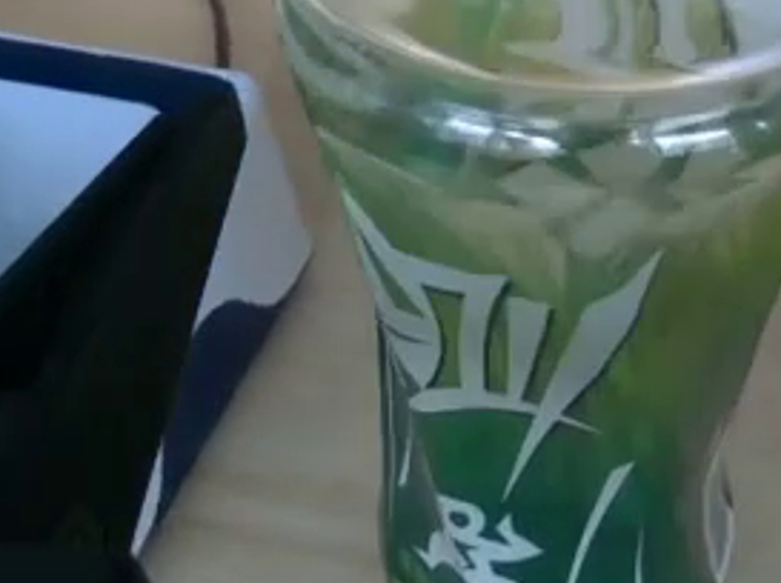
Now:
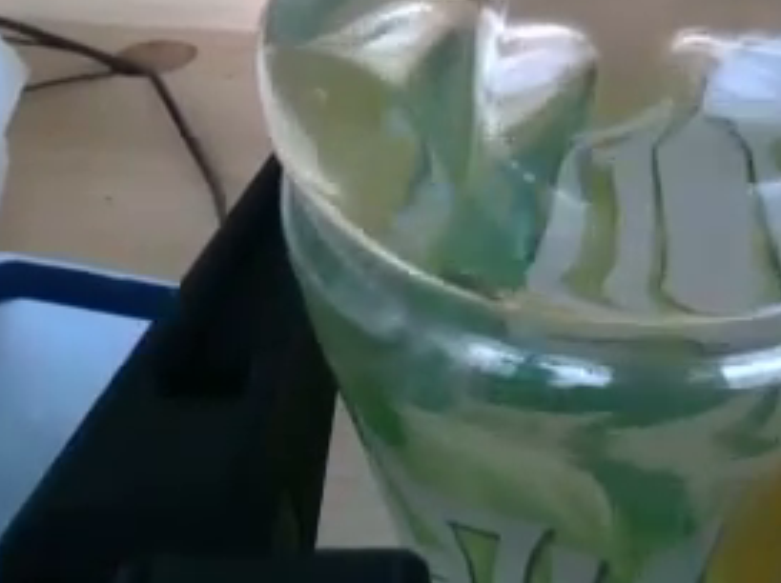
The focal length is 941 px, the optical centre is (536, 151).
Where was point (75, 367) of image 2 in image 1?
[51, 153]
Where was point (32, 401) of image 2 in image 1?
[2, 190]
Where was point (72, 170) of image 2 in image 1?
out of view
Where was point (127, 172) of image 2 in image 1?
out of view
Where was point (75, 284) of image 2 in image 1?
[44, 62]
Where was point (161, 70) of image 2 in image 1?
out of view
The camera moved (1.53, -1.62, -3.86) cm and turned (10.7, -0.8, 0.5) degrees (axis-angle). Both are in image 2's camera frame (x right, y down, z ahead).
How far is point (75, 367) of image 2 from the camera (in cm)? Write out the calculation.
Same point in image 1: (51, 153)
Lens distortion: small
Without the rotation = (51, 153) rotated by (-10.7, 0.8, -0.5) degrees = (60, 334)
Disparity in y = 334 - 367 = -33 px
Pixels from centre = 334 - 151 = 183 px
Depth = (focal length · move down - pixels from centre · move ahead) / disparity = (941 · (-1.62) - 183 · (-3.86)) / (-33) = (-1524.42 - (-706.38)) / (-33) = -818.04 / (-33) = 24.8 cm
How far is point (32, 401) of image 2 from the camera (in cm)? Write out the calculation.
Same point in image 1: (2, 190)
Lens distortion: small
Without the rotation = (2, 190) rotated by (-10.7, 0.8, -0.5) degrees = (7, 373)
Disparity in y = 373 - 401 = -28 px
Pixels from centre = 373 - 151 = 222 px
Depth = (focal length · move down - pixels from centre · move ahead) / disparity = (941 · (-1.62) - 222 · (-3.86)) / (-28) = (-1524.42 - (-856.92)) / (-28) = -667.5 / (-28) = 23.8 cm
